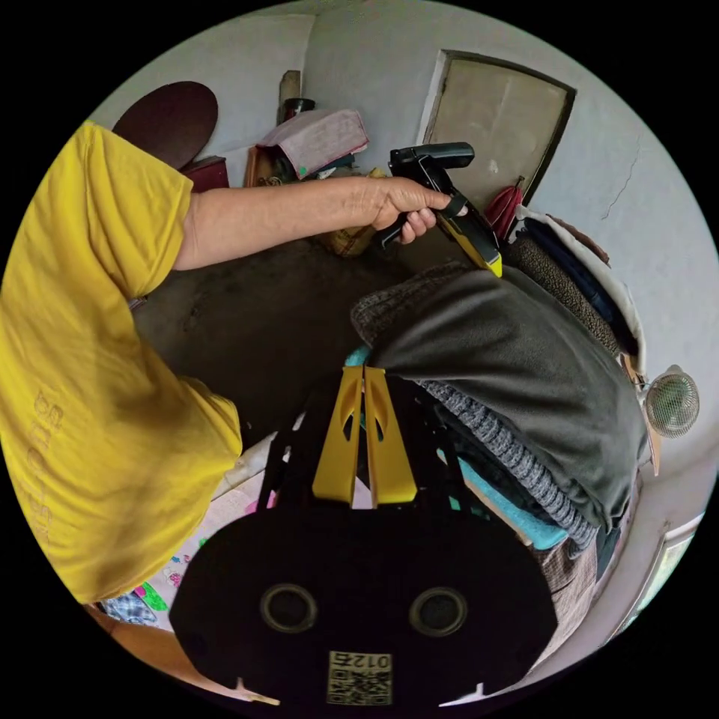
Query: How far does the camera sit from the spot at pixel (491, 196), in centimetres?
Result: The spot at pixel (491, 196) is at a depth of 117.8 centimetres.
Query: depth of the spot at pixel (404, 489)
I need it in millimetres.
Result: The estimated depth of the spot at pixel (404, 489) from the camera is 59 millimetres.
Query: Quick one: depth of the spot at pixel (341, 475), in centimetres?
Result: The spot at pixel (341, 475) lies at roughly 6.3 centimetres from the camera.
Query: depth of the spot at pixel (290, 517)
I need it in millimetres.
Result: The range from the camera to the spot at pixel (290, 517) is 45 millimetres.
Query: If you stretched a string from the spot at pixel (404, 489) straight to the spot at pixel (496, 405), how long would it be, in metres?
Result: Between the spot at pixel (404, 489) and the spot at pixel (496, 405), the distance is 0.188 metres.
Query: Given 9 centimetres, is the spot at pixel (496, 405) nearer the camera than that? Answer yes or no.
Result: No.
